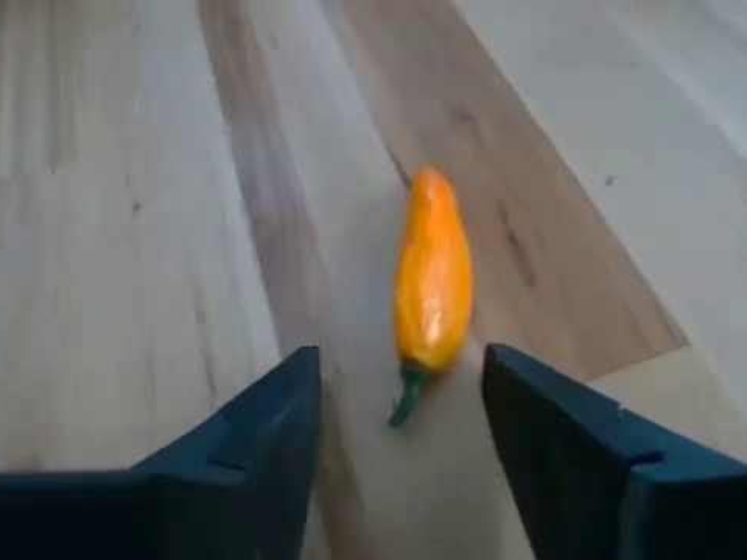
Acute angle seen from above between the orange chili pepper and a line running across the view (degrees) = 85
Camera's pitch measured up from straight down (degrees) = 29
